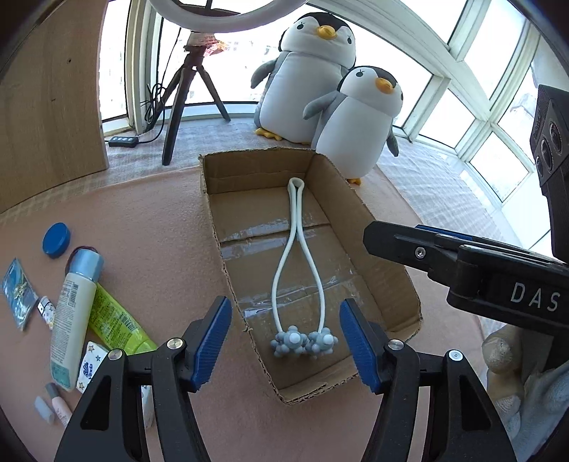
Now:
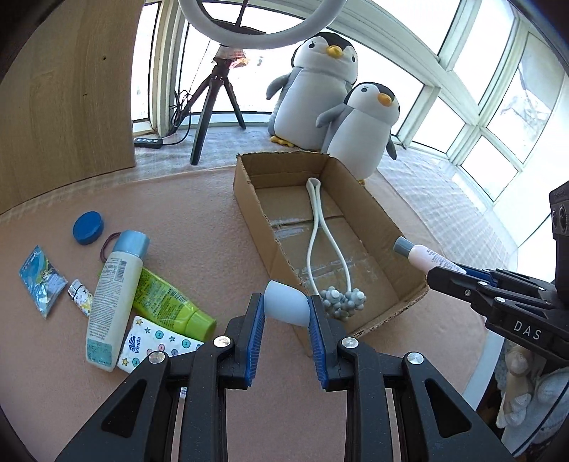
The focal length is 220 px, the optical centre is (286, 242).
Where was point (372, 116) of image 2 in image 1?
[369, 105]
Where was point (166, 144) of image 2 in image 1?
[141, 142]
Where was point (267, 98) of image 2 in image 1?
[252, 86]
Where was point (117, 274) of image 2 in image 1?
[70, 298]
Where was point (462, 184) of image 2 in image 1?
[471, 182]
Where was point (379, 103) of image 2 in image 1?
[378, 89]
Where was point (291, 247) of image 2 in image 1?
[258, 266]
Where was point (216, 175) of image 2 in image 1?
[185, 176]
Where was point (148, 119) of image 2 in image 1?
[126, 115]
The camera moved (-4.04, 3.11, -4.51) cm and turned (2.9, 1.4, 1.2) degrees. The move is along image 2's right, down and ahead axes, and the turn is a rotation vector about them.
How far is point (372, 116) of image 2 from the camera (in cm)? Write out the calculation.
Match in image 1: (369, 105)
Lens distortion: too large to triangulate
Estimated depth ≈ 31.7 cm
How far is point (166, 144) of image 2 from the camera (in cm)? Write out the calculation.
Match in image 1: (141, 142)
Lens distortion: too large to triangulate
Estimated depth ≈ 35.1 cm
